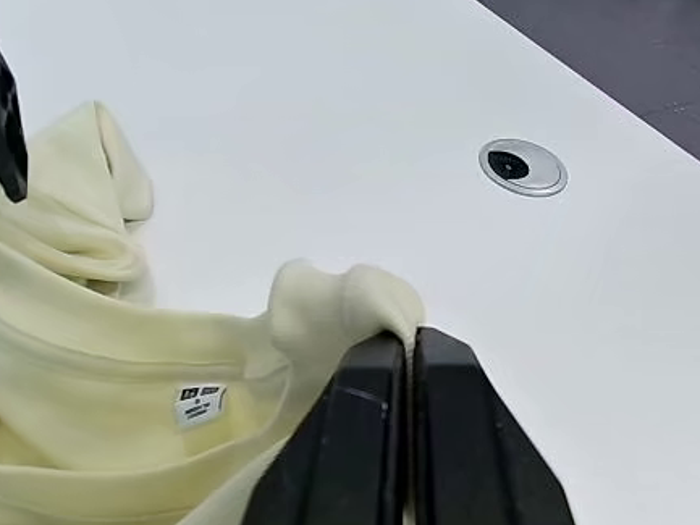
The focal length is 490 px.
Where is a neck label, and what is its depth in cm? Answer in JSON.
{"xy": [201, 404], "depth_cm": 17.5}
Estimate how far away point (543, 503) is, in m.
0.060
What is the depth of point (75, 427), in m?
0.165
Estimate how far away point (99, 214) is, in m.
0.211
